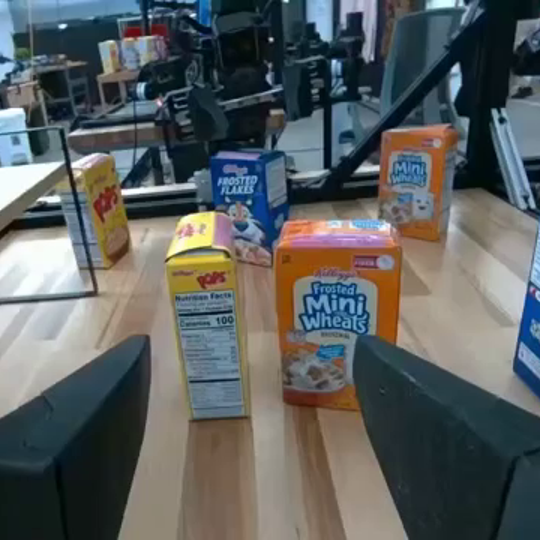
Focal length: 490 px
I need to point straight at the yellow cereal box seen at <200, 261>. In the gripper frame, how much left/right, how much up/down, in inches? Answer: left: 0.8 in and down: 1.4 in
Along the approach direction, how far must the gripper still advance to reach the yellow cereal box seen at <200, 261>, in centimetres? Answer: 17.4 cm
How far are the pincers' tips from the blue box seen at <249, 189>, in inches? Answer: 16.8 in
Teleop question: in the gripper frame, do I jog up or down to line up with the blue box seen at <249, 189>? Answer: down
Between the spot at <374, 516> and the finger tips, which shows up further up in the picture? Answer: the finger tips
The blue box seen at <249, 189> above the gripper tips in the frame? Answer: yes
